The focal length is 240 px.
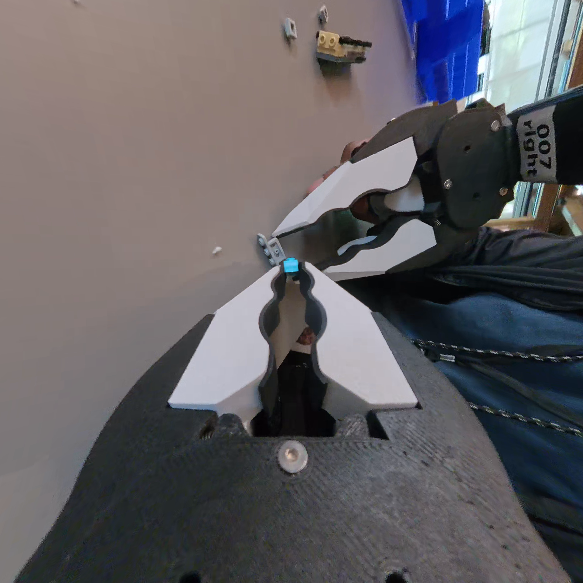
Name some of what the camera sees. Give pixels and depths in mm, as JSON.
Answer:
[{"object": "narrow turquoise plate", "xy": [289, 266], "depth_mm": 137}, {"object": "grey table", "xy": [126, 189], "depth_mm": 93}, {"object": "blue bin", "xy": [448, 47], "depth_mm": 451}]

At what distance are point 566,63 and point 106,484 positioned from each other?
24.987 feet

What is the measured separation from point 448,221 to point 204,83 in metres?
0.165

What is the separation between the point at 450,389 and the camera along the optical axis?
2.67 inches

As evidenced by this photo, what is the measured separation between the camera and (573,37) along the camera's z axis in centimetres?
414.3

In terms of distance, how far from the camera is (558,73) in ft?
14.357

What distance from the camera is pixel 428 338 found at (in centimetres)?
35.0

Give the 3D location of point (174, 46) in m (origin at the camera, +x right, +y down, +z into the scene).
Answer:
(-0.049, -0.104, 0.103)

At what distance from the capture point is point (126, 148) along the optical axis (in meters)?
0.092

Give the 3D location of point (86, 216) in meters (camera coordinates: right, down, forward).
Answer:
(-0.070, -0.026, 0.083)

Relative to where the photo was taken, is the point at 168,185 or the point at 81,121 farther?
the point at 168,185

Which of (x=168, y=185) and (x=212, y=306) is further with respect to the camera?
(x=212, y=306)

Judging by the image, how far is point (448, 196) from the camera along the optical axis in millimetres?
158

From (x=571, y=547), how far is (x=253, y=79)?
0.464 m

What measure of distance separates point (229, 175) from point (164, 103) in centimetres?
3.9

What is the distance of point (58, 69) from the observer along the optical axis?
75 millimetres

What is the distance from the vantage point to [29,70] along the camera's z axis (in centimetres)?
7.0

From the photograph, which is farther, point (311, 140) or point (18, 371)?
point (311, 140)
